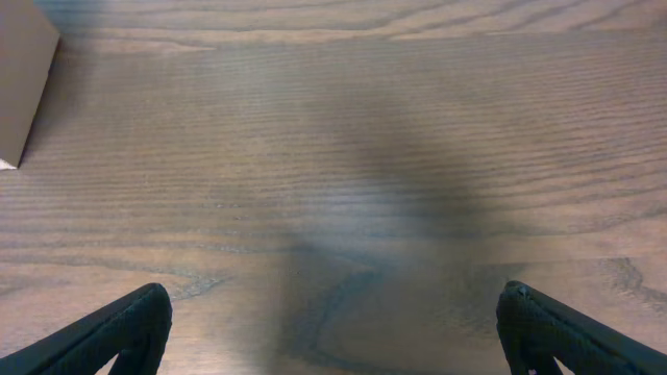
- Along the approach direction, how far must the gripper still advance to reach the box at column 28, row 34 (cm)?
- 19.3 cm in the pointing direction.
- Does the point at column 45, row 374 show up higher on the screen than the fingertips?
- No.
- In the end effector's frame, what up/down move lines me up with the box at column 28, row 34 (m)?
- It's 0.070 m up.
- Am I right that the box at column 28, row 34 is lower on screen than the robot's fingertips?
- No.
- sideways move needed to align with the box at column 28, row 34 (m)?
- 0.220 m to the left, more or less.
